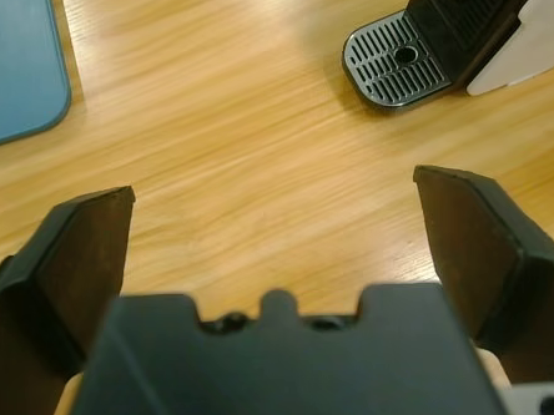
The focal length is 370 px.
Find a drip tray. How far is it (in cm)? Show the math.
Pixel: (392, 66)
Opposite edges: (367, 25), (413, 102)
Span in the image = sqrt((413 - 367)^2 + (102 - 25)^2) = 90 px
Real span ≈ 8.3 cm
Distance from the camera = focal length * real span / span in the image = 370 * 8.3 / 90 = 34.1 cm
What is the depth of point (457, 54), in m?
0.301
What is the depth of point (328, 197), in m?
0.325
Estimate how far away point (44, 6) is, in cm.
36.7
